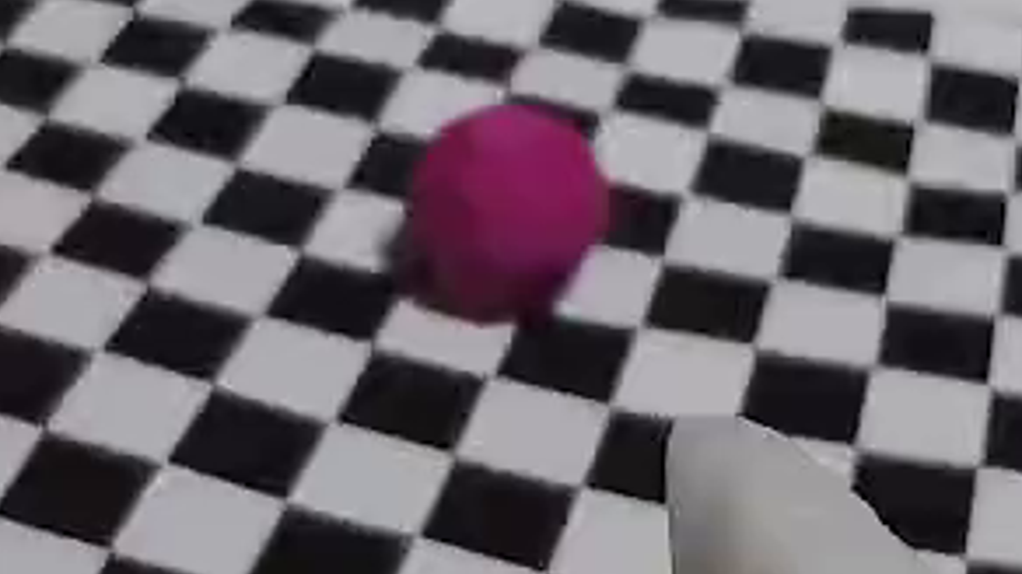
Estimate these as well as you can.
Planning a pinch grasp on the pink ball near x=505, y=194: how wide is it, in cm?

About 3.2 cm.

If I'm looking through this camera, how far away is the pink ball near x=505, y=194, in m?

About 0.309 m.

